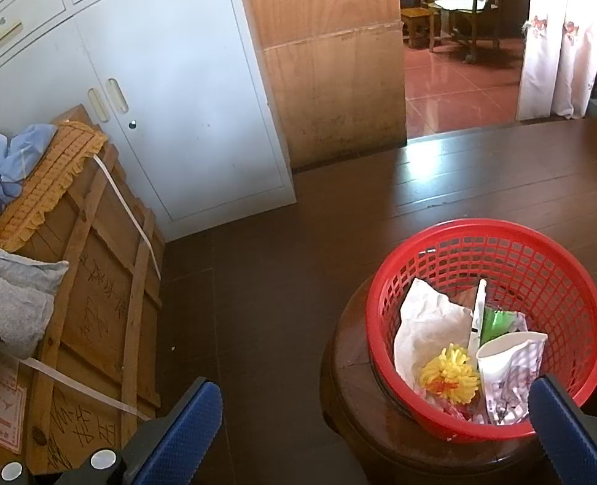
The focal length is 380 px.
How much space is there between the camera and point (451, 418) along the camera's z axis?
0.22 m

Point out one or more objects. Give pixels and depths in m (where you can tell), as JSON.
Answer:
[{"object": "green wrapper", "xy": [498, 321], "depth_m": 0.309}, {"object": "round dark wooden stool", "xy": [350, 407], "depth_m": 0.416}, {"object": "yellow pom-pom flower", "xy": [451, 371], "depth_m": 0.276}, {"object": "wooden crate", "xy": [86, 310], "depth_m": 0.700}, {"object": "red mesh basket", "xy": [552, 272]}, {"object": "checked paper bag", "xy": [509, 371], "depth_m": 0.271}]

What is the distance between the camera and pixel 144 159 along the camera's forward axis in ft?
3.42

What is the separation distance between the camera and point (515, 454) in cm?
32.9

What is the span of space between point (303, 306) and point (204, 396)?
0.90 metres

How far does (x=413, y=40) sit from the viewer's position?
2625mm

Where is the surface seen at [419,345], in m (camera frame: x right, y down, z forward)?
(0.106, 0.091, 0.315)

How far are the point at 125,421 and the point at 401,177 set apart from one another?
3.709ft

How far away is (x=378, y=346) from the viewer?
10.48 inches

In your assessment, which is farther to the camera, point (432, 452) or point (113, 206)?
point (113, 206)

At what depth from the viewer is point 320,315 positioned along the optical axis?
3.141 ft

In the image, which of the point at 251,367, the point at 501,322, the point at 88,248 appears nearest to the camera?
the point at 501,322

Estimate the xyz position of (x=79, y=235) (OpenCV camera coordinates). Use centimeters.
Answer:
(-48.3, -2.5, 72.9)

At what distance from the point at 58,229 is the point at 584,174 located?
163.6cm

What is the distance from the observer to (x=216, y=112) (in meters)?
0.99

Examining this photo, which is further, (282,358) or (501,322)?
(282,358)

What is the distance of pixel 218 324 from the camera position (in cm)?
101.0

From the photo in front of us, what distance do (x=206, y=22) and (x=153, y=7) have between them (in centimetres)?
14.4
